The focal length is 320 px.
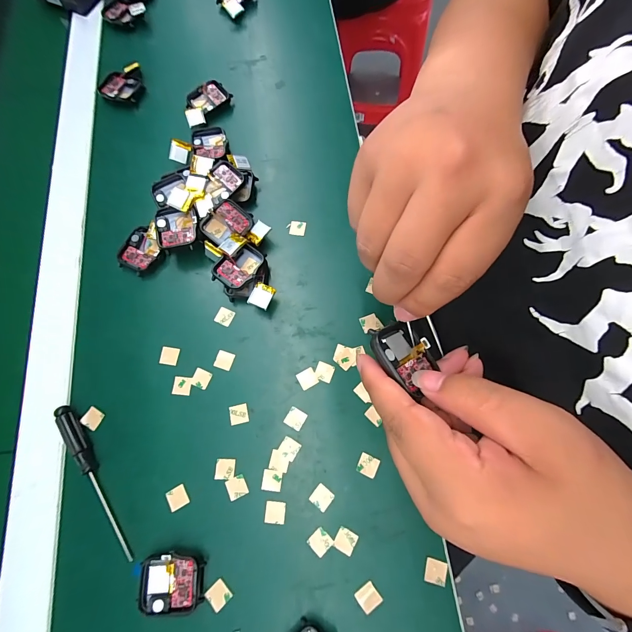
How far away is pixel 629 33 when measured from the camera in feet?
0.508

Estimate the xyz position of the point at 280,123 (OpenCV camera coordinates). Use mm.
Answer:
(-40, -219, 362)

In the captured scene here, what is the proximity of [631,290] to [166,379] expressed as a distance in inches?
12.84

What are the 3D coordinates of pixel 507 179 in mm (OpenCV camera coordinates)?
(79, -56, 131)

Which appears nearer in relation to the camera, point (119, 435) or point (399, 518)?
point (399, 518)

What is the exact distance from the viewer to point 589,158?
17.3 cm

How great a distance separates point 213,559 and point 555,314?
303 mm

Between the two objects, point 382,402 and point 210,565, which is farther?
point 210,565

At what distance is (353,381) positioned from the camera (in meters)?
0.278

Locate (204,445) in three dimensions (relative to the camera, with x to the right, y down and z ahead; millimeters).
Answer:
(-93, 109, 267)

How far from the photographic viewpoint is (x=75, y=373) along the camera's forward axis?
28.4 cm

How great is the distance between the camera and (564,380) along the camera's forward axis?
203 millimetres

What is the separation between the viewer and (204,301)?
11.99 inches

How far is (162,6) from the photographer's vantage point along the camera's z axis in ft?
1.427

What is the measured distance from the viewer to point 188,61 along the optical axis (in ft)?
1.290

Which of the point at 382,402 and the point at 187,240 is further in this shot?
the point at 187,240

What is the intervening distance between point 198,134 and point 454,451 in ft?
1.257

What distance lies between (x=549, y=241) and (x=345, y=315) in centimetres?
16.1

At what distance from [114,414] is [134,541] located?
0.101m

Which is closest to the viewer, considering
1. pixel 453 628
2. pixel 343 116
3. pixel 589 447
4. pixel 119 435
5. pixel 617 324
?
pixel 589 447

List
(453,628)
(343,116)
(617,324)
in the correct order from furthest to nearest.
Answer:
(343,116), (453,628), (617,324)

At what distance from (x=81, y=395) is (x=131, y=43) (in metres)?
0.428

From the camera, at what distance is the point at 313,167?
353mm
